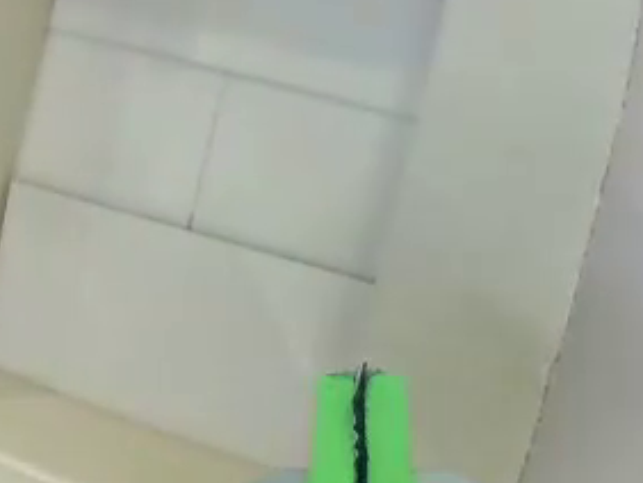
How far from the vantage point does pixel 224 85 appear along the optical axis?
46.2 cm

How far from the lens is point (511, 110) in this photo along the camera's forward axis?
27.7 cm

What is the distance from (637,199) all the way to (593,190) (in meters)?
0.21

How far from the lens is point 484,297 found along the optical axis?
0.900ft

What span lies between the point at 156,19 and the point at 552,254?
310 mm

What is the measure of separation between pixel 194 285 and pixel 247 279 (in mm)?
32

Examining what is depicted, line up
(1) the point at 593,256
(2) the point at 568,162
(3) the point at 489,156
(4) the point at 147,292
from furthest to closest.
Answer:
1. (4) the point at 147,292
2. (1) the point at 593,256
3. (3) the point at 489,156
4. (2) the point at 568,162

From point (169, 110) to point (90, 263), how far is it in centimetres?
10.4

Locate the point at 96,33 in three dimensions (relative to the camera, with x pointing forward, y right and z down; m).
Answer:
(0.476, -0.136, -0.125)

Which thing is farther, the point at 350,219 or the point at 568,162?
the point at 350,219

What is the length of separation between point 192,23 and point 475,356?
28.2 cm

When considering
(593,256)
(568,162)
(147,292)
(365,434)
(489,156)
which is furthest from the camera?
(147,292)

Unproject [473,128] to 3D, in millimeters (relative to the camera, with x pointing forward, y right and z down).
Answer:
(297, 56, -41)

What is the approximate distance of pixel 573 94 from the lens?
0.810ft

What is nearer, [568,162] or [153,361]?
[568,162]

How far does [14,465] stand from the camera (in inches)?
15.72

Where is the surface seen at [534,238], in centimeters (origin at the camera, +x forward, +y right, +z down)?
(25.4, 6.7, -0.1)

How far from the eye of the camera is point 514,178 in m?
0.27

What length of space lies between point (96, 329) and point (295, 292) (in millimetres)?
126

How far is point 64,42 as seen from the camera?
0.48 m

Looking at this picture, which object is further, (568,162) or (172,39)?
(172,39)

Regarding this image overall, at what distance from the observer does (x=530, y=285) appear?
25.2 cm

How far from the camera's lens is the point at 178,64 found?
46.6 cm
